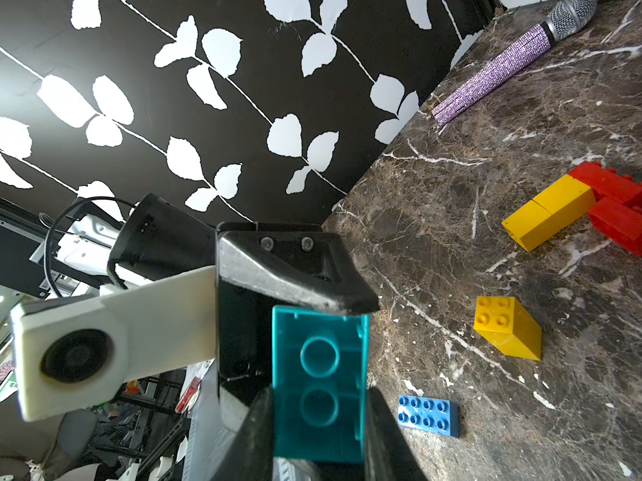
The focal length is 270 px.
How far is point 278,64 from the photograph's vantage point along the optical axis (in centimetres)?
60.1

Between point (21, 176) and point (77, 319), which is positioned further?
point (21, 176)

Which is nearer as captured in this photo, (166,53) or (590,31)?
(590,31)

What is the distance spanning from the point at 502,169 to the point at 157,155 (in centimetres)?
69.7

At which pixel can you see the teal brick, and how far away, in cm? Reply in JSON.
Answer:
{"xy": [319, 383], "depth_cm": 8.9}

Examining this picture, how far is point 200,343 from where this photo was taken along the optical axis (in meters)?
0.146

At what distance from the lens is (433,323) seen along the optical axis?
37.1cm

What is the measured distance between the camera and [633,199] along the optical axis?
0.843ft

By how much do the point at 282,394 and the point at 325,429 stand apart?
0.017 metres

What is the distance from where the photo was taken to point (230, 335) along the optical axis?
0.141m

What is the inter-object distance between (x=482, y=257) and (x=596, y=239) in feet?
0.353

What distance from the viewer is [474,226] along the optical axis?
39.8 cm

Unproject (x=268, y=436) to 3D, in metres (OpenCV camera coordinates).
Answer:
(-0.015, 0.053, 0.076)

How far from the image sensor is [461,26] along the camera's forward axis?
64.7 centimetres

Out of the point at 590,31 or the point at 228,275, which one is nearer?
the point at 228,275

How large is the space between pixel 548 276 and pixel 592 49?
0.329 m

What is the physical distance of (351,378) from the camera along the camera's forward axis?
8.9 centimetres

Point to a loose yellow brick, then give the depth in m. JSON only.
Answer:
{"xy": [506, 327], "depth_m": 0.238}

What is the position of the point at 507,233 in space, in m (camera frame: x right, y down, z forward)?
(0.242, -0.008, 0.356)
